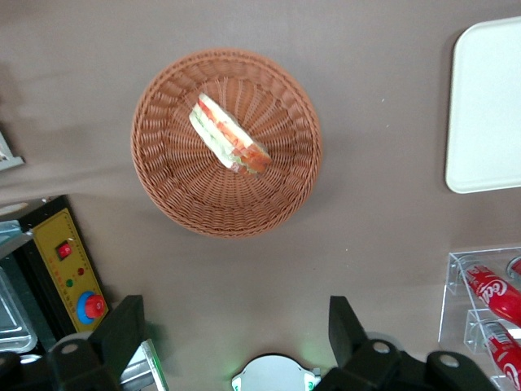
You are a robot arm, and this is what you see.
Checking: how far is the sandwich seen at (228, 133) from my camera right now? 42.6 centimetres
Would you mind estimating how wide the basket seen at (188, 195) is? 29.1 centimetres
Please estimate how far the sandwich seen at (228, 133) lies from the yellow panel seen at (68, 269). 37.8 centimetres
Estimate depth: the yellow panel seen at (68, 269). 54.6 centimetres
